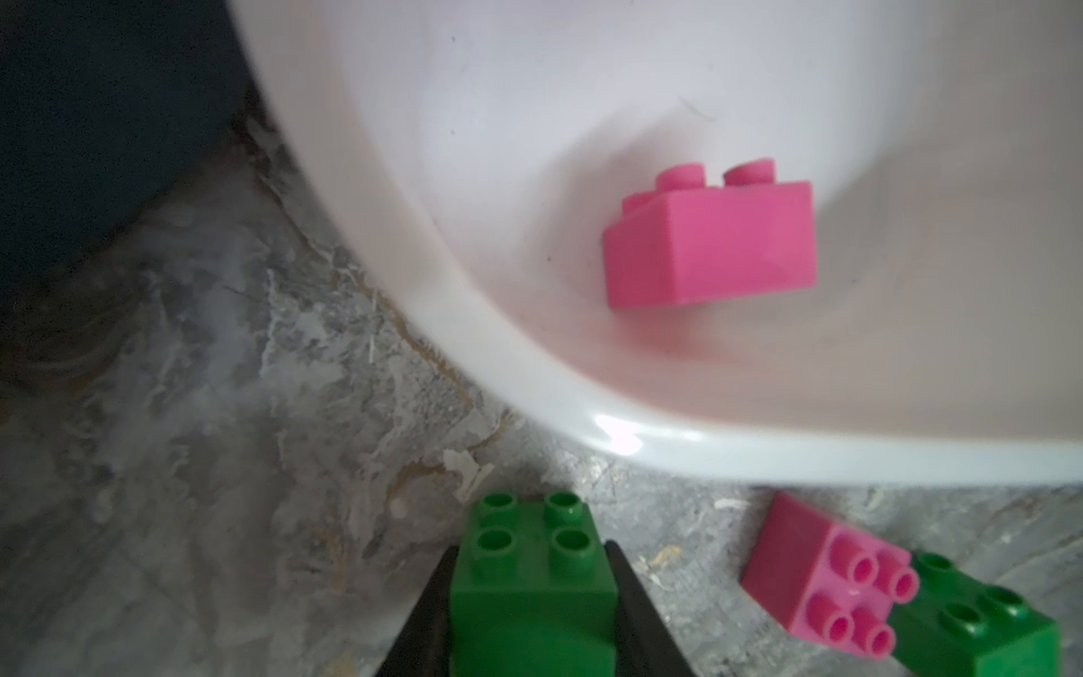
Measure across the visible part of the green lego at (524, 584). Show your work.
Real size ≈ 3.2 cm
Opposite edges: (451, 584), (616, 584)
Size in pixels = 616 - 451 = 165 px
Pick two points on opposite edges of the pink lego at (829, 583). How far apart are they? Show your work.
Real size ≈ 3.2 cm
Opposite edges: (806, 639), (853, 528)
Size in pixels = √((853 - 806)² + (639 - 528)²) = 121 px
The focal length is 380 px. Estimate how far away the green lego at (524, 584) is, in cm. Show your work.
Depth = focal length · real size / size in pixels = 380 · 3.2 / 165 = 7.4 cm
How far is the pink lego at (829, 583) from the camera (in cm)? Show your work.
Depth = focal length · real size / size in pixels = 380 · 3.2 / 121 = 10.0 cm
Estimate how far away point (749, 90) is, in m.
0.10
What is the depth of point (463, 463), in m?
0.10
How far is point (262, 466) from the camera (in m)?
0.09
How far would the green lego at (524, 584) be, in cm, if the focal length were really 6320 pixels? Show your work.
Depth = focal length · real size / size in pixels = 6320 · 3.2 / 165 = 122.6 cm
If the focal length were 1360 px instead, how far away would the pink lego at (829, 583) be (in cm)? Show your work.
Depth = focal length · real size / size in pixels = 1360 · 3.2 / 121 = 36.0 cm
